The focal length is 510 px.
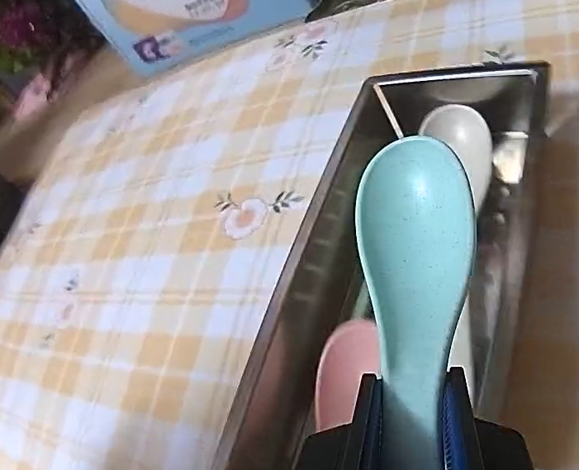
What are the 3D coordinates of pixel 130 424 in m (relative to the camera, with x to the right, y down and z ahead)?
(-0.092, 0.101, 0.262)

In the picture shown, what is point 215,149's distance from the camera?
14.65 inches

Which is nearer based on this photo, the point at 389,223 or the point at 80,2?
the point at 389,223

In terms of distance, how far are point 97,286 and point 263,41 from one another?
0.258 metres

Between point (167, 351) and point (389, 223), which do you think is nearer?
point (389, 223)

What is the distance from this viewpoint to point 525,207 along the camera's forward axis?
0.546 feet

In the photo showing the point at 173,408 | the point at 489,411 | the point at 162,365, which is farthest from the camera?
the point at 162,365

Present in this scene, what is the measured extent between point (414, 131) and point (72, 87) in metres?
0.776

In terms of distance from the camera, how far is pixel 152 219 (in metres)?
0.363

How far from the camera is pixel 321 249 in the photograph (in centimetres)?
21.8

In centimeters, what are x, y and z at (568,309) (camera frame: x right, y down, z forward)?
(10.7, 2.8, 17.5)

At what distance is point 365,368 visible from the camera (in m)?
0.185

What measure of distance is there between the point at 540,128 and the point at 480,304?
76 millimetres

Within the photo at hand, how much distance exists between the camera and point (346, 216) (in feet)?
0.762

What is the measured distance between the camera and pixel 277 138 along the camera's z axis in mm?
339

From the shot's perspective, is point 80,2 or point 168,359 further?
point 80,2

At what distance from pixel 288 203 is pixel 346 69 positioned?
0.394 ft

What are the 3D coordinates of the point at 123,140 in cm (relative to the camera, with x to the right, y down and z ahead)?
(-16.6, -9.3, 48.0)

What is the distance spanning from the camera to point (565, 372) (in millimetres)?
162

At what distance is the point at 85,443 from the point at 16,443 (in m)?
0.091

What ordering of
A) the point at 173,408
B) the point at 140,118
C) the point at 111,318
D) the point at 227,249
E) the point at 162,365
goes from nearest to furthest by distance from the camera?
the point at 173,408, the point at 162,365, the point at 227,249, the point at 111,318, the point at 140,118

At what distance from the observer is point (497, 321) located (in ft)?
0.487

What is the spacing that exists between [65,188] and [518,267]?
463 millimetres
